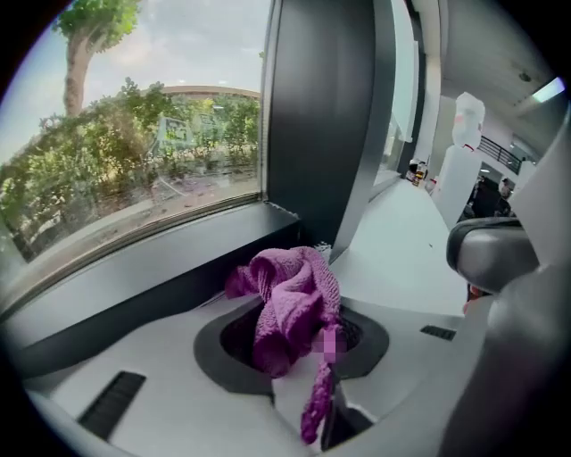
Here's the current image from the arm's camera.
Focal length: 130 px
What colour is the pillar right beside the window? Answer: Dark grey or black
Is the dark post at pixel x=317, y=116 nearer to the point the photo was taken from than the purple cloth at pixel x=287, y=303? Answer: No
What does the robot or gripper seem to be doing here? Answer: It seems to be handling a crumpled cloth on a white surface beside a window.
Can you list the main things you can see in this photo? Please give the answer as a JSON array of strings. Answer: ["purple cloth", "window", "dark post", "white surface", "green bushes", "tree", "white bottle-shaped object", "ceiling light"]
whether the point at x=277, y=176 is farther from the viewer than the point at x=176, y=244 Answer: Yes
